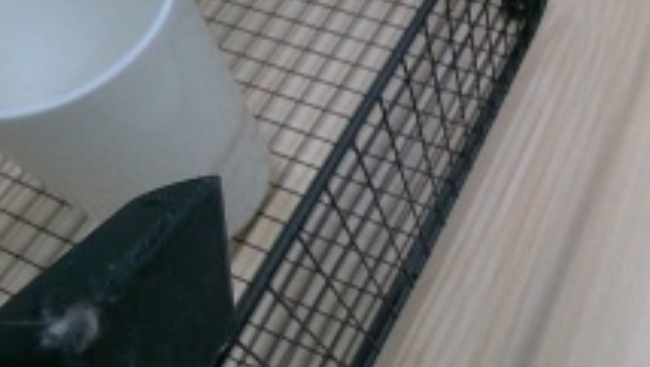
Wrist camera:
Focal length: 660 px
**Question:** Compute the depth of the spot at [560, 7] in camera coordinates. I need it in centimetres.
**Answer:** Its depth is about 29.2 centimetres.

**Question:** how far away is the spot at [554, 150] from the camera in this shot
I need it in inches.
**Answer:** That's 10.2 inches.

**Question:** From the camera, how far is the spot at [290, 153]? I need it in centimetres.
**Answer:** Estimated at 28.3 centimetres.

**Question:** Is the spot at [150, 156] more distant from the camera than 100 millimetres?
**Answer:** Yes

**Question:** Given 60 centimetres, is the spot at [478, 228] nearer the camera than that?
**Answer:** Yes

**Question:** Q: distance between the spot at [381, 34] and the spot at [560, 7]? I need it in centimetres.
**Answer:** Roughly 8.5 centimetres in a straight line.

